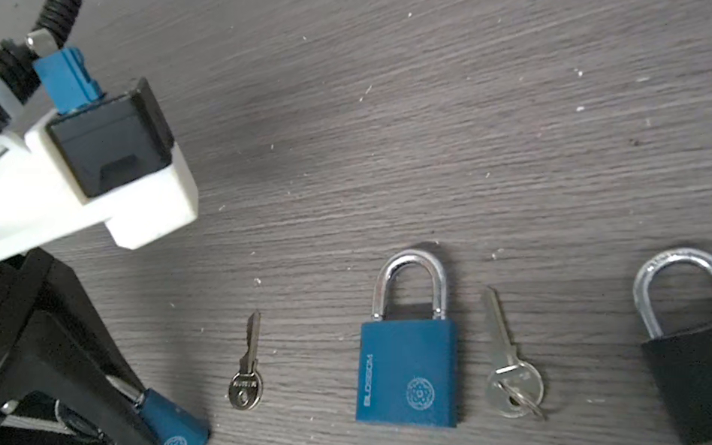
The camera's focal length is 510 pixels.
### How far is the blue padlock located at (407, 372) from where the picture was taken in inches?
7.0 inches

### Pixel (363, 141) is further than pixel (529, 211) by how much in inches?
2.1 inches

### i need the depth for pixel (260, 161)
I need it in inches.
10.9 inches

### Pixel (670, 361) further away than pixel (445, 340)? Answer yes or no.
No

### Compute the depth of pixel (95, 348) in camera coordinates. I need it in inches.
8.2 inches

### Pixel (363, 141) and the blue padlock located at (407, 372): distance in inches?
4.3 inches

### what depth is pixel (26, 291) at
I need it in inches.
7.3 inches

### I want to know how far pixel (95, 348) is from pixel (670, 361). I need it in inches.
8.3 inches

